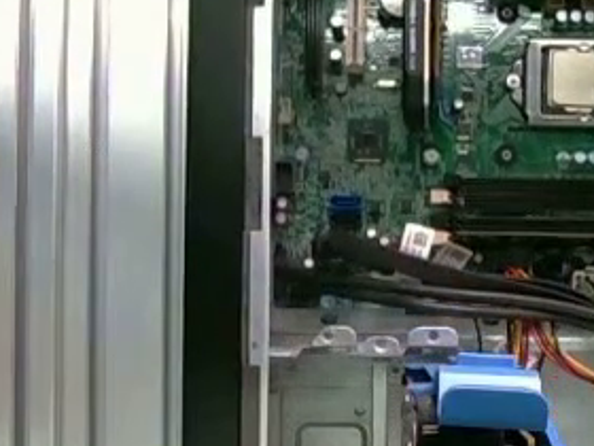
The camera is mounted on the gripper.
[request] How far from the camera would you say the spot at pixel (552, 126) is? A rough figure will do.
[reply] Estimated at 42 cm.
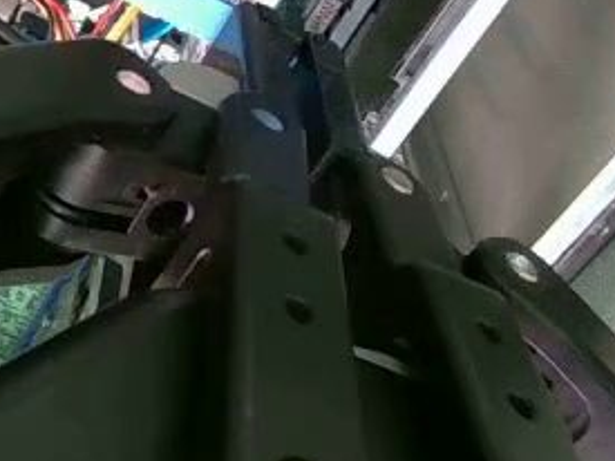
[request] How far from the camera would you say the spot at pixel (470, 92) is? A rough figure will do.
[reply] Estimated at 31 cm.
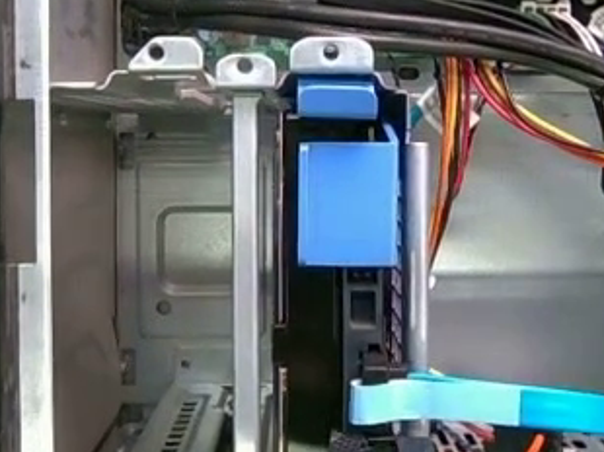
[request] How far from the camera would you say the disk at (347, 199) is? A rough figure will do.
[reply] Estimated at 16 cm.
